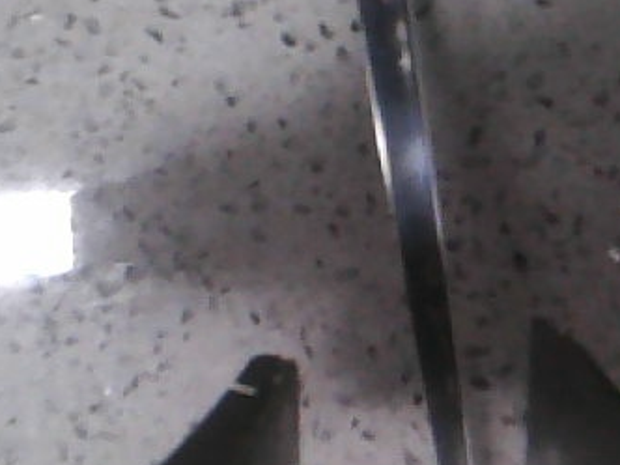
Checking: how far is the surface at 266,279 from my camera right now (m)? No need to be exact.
0.14 meters.
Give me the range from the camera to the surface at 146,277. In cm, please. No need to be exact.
14 centimeters.
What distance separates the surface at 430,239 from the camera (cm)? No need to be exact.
14 centimeters.
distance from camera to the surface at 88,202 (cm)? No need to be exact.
14 centimeters.
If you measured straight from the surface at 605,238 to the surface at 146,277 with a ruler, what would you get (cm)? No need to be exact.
7 centimeters.
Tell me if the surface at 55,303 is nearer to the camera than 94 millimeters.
No.
